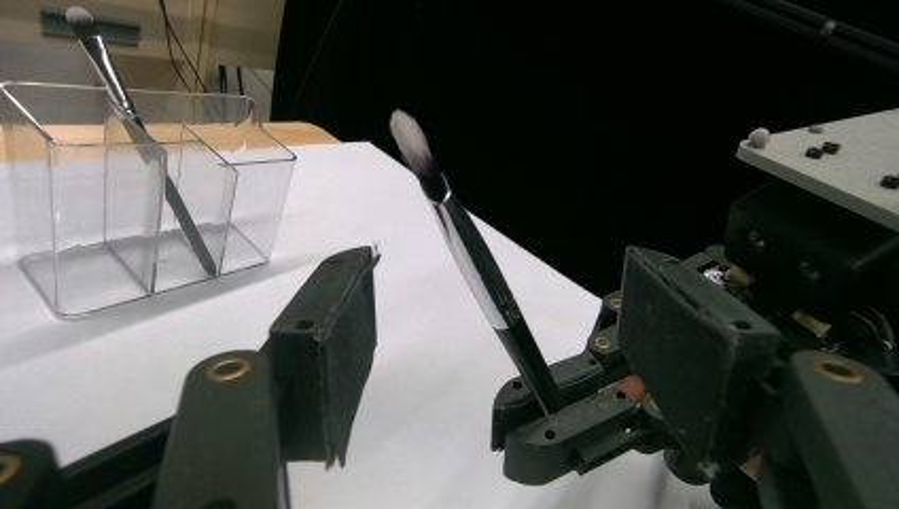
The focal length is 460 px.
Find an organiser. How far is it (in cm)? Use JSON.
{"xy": [107, 251], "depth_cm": 23.2}
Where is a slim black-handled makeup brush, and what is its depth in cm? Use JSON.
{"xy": [501, 302], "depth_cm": 9.8}
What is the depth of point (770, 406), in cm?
6.4
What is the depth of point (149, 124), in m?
0.263
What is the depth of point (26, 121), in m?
0.196
